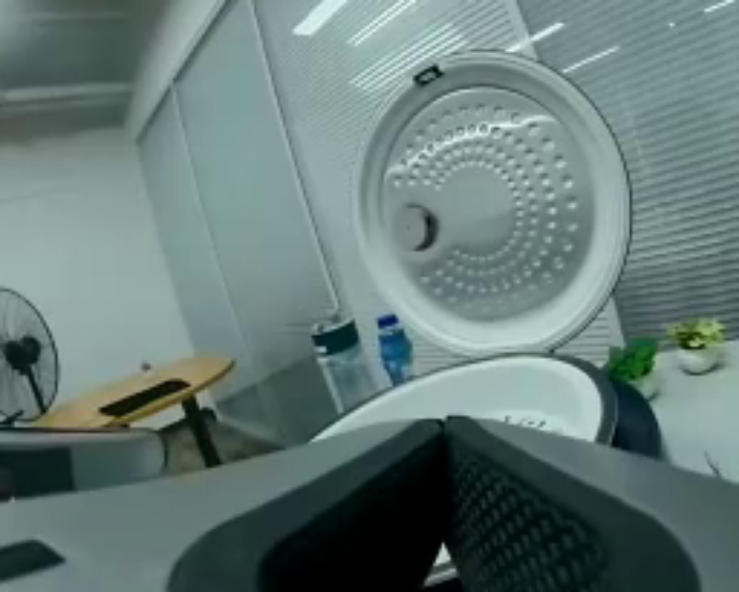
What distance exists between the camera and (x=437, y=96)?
13.34 inches

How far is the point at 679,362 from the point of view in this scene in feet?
1.89

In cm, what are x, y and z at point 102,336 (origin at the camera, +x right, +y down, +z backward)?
(-213.3, 38.1, -338.7)

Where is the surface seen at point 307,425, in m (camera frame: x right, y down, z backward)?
(-0.359, 0.745, -2.561)

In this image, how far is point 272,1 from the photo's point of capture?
143.2cm

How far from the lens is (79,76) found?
3017 millimetres

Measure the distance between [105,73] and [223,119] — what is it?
2.04 m

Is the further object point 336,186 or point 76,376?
point 76,376

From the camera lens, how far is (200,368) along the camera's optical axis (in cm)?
203.6

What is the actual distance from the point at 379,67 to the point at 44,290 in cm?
334.3

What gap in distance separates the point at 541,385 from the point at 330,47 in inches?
53.86

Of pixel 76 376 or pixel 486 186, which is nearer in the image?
pixel 486 186

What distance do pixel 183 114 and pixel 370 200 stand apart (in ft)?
7.83

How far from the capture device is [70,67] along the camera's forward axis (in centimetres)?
293.1

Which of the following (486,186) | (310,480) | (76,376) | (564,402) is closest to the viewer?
(310,480)

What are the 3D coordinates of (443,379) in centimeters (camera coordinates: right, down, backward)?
(6.1, 7.2, -37.1)

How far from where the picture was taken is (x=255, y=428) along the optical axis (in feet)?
10.76

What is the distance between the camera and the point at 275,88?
1.60 m

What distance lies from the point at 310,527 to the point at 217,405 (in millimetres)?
4070

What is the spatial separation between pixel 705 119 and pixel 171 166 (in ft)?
9.54

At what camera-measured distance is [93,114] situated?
339.0 cm

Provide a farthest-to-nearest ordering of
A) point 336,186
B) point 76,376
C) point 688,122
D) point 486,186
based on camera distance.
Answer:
1. point 76,376
2. point 336,186
3. point 688,122
4. point 486,186

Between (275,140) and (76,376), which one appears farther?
(76,376)
